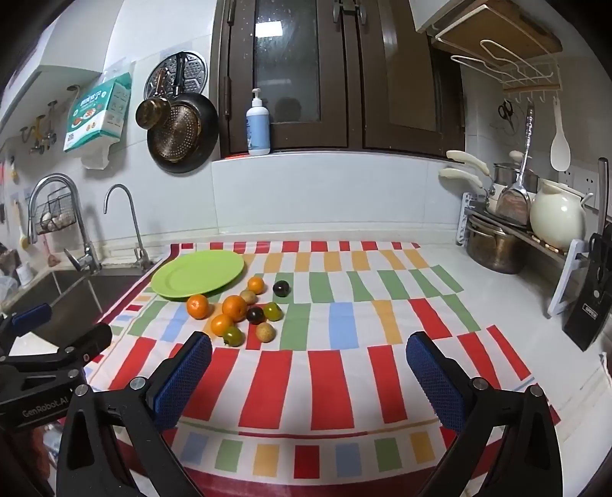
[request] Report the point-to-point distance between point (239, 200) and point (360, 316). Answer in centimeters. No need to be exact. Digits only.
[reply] 43
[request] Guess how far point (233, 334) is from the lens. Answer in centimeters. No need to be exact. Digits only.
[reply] 30
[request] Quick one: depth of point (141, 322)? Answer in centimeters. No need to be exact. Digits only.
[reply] 33
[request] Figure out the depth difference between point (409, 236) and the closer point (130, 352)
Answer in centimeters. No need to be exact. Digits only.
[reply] 36
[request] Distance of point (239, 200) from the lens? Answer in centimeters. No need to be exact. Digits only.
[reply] 59
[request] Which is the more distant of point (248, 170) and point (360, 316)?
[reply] point (248, 170)
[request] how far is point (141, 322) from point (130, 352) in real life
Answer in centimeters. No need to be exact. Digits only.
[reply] 8
